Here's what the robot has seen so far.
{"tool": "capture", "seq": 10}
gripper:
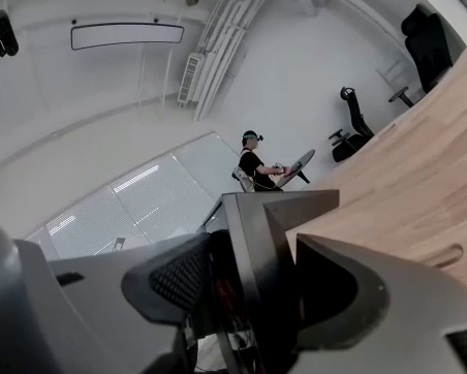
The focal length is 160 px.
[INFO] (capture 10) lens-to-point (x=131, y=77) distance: 1.93 metres
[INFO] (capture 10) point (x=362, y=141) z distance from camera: 1.48 metres
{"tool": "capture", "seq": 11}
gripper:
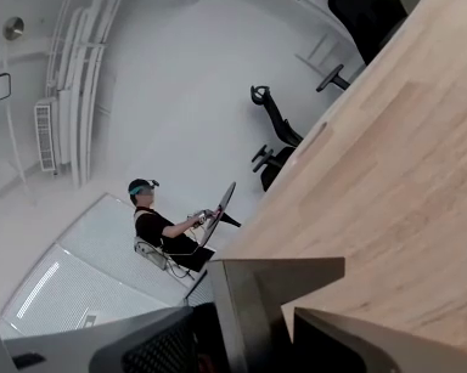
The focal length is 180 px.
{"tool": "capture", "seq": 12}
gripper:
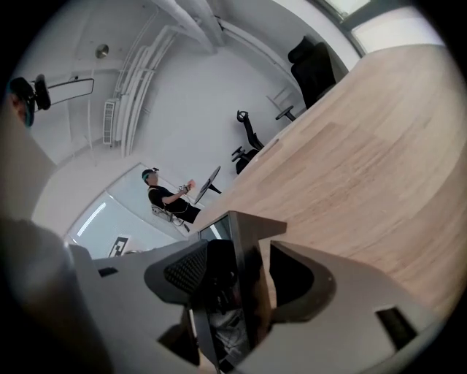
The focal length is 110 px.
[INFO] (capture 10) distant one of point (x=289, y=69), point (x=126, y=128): point (x=126, y=128)
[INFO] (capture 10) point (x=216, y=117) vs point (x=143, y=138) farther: point (x=216, y=117)
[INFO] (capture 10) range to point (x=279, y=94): 2.19 metres
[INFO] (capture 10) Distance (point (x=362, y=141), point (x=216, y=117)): 2.85 metres
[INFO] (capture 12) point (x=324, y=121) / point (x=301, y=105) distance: 1.86 metres
